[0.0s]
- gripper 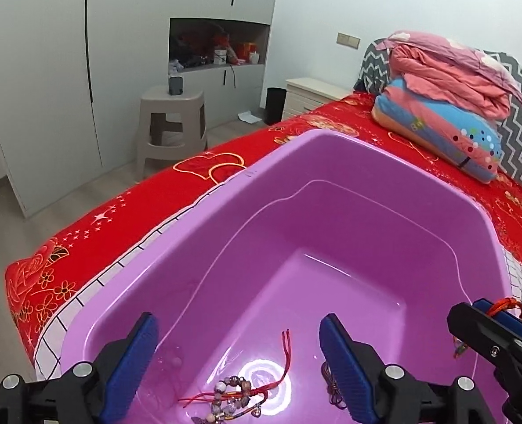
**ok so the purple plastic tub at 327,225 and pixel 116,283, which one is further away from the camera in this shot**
the purple plastic tub at 327,225

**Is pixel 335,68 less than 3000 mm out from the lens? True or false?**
true

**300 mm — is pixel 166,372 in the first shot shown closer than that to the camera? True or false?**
true

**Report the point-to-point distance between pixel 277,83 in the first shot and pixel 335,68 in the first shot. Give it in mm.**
549 mm

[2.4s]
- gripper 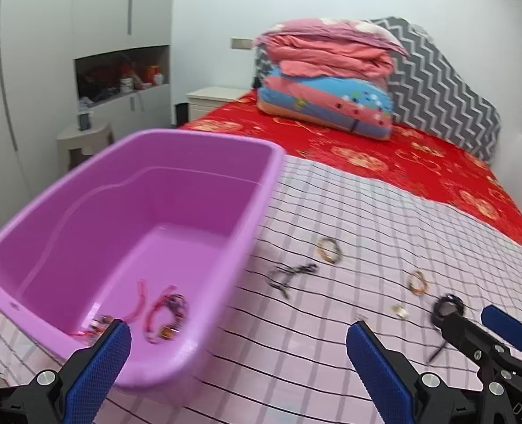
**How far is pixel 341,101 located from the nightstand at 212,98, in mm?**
1011 mm

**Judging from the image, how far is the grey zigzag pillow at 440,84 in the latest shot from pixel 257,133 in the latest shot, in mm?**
1387 mm

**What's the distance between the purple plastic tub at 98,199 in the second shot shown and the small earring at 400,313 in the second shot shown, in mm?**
507 mm

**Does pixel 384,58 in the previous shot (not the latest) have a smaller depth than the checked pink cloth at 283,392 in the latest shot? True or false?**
false

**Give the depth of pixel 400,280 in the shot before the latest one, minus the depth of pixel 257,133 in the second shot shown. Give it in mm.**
-661 mm

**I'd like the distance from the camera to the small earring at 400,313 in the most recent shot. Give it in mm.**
389 mm

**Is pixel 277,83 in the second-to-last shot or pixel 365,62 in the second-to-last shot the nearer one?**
pixel 365,62 in the second-to-last shot

